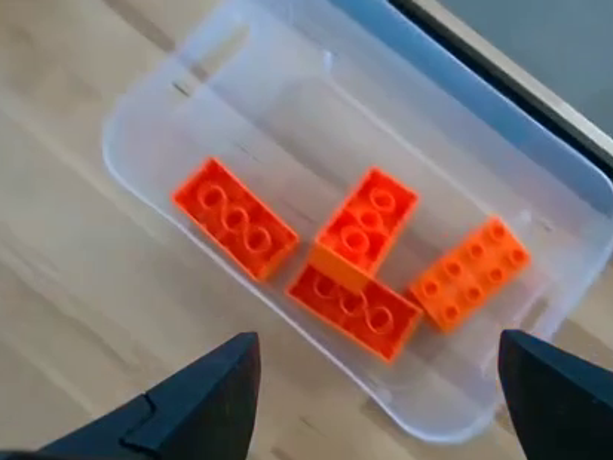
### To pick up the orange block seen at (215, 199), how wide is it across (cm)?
Approx. 3.2 centimetres.

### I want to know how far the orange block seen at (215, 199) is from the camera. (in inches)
Approx. 10.1 inches.

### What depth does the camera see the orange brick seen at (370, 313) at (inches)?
Approx. 9.9 inches.

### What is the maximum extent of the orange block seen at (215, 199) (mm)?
Approx. 67 millimetres.

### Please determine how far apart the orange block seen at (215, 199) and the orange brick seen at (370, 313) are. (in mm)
Approx. 102 millimetres.

